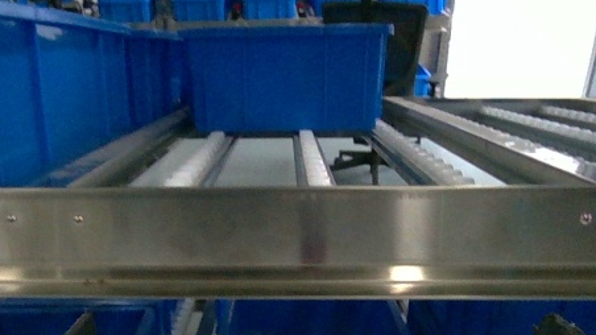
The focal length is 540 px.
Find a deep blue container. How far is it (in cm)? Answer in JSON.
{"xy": [306, 77], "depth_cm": 88.4}
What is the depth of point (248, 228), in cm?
42.2
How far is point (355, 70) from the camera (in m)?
0.877
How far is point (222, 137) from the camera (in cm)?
88.6
